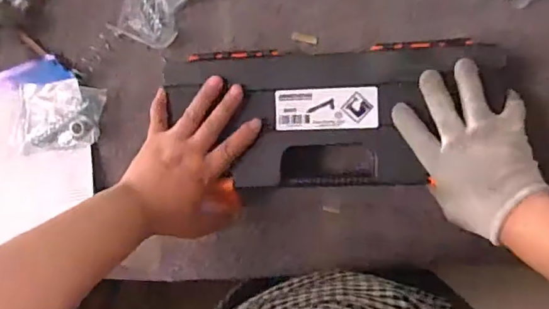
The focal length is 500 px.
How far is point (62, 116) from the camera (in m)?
0.571
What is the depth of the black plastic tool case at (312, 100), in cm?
51.9
